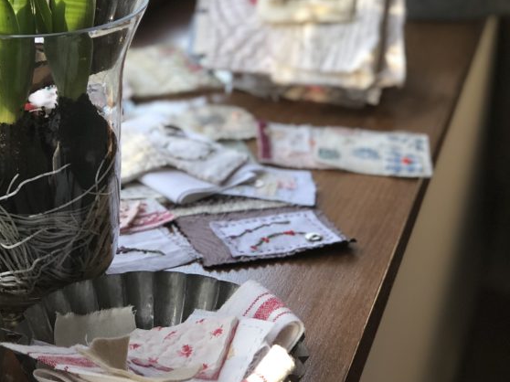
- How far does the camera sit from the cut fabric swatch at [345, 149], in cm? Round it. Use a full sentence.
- The cut fabric swatch at [345, 149] has a depth from the camera of 132 centimeters.
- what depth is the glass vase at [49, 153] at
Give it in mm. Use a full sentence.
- The glass vase at [49, 153] sits 998 millimeters from the camera.
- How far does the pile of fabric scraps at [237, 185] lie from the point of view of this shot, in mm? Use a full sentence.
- The depth of the pile of fabric scraps at [237, 185] is 1239 millimeters.
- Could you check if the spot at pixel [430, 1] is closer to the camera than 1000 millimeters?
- No
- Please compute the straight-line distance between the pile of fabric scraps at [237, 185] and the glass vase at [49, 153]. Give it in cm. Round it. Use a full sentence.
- As the crow flies, the pile of fabric scraps at [237, 185] to the glass vase at [49, 153] is 27 centimeters.
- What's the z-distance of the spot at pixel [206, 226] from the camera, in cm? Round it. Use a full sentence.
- In camera coordinates, the spot at pixel [206, 226] has a depth of 118 centimeters.
